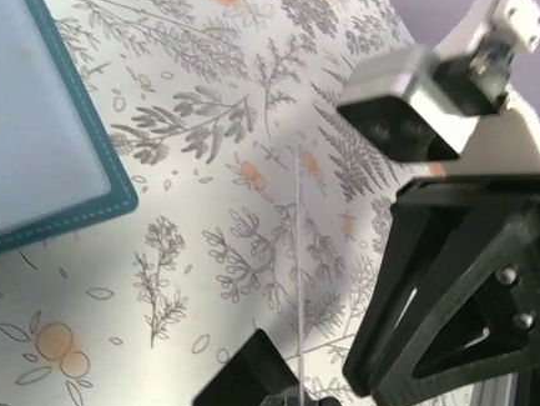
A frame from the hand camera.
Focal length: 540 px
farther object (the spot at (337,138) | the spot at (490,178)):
spot at (337,138)
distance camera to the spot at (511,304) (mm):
198
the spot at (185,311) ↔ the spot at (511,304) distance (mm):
126
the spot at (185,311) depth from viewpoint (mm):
215
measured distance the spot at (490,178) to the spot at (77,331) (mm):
166
